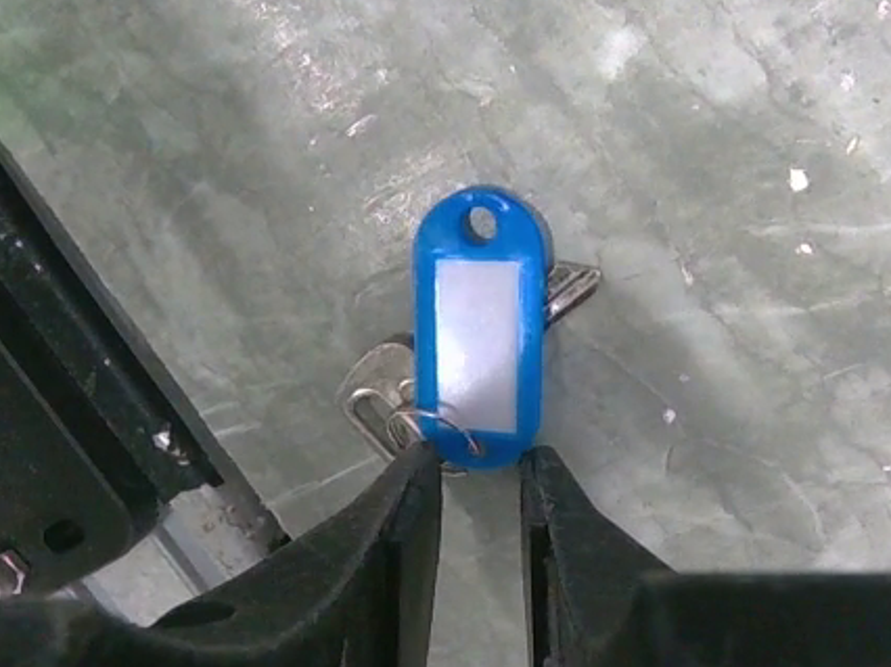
Is the gripper lined up with the blue-tagged key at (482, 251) to within 2 centimeters?
Answer:
No
fingertips to the blue-tagged key, forward component along the tool axis only in centimeters? A rough figure will do.
Answer:
~2 centimeters
